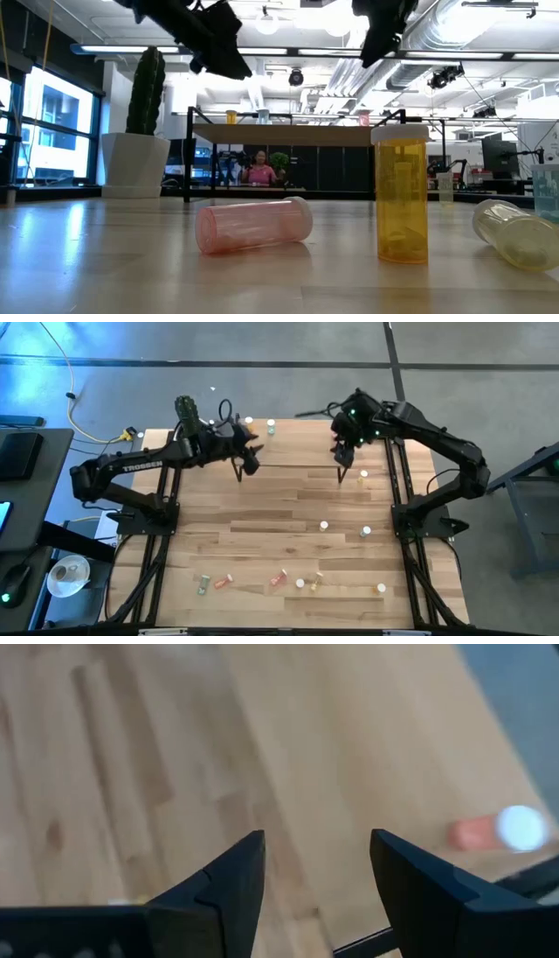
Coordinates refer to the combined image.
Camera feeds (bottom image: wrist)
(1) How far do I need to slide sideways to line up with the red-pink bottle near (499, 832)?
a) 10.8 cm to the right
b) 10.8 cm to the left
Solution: a) 10.8 cm to the right
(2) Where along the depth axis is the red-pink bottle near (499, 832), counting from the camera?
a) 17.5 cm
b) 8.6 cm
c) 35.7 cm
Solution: a) 17.5 cm
